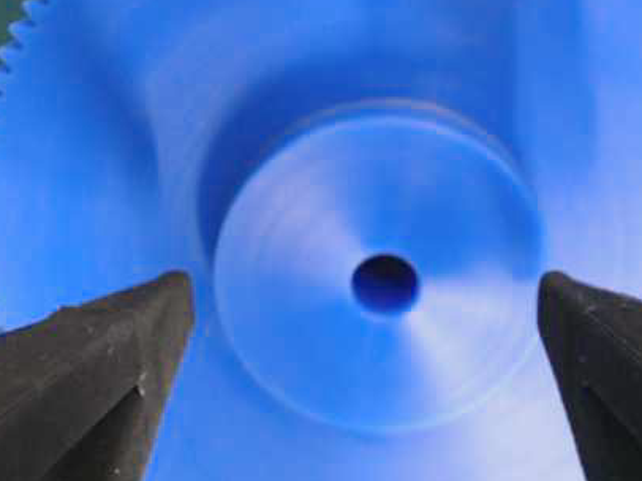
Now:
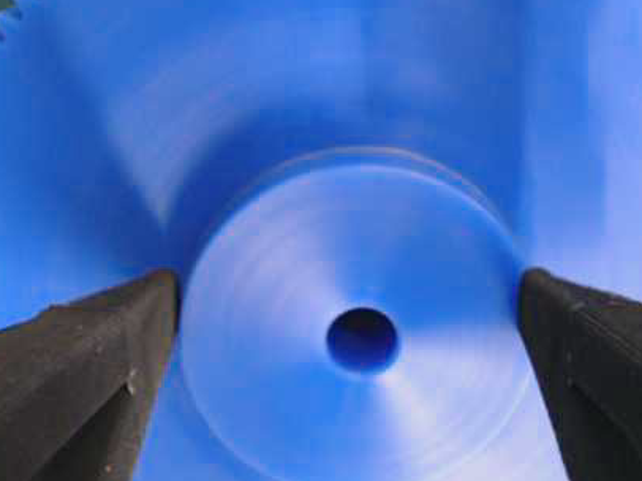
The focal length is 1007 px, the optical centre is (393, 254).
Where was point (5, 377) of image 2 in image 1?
on the gripper
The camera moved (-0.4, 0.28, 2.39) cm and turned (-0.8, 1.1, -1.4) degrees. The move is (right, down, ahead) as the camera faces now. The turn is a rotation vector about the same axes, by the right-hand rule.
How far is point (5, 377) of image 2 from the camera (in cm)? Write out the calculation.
Same point in image 1: it moves with the camera, so can't triangulate
Depth by eye ≈ 11.4 cm
